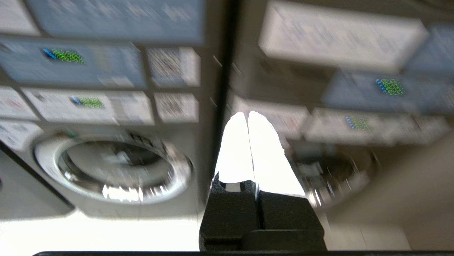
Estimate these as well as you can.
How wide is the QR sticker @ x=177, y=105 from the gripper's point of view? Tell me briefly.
Edge to edge, the QR sticker @ x=177, y=105 spans 11.0 cm.
